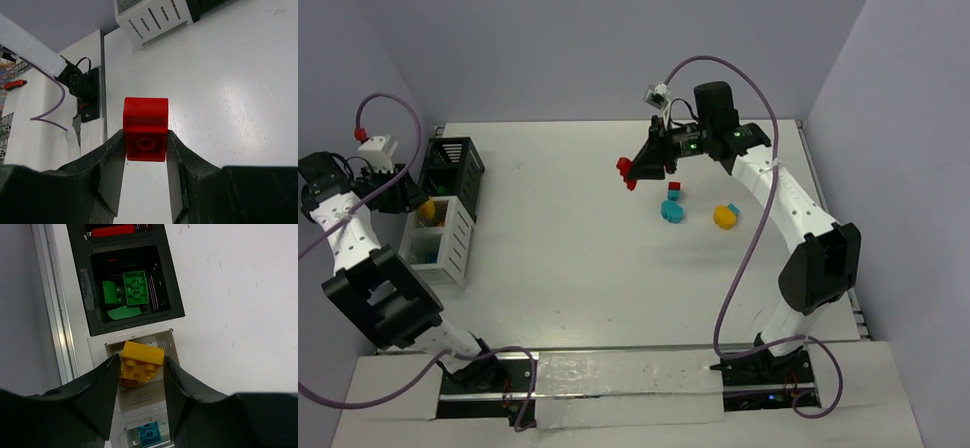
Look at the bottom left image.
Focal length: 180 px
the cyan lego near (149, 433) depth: 11.1 inches
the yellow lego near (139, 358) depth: 5.8 inches
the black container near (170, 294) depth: 8.0 inches
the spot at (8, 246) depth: 9.8 inches
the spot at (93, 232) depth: 10.5 inches
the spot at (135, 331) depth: 7.7 inches
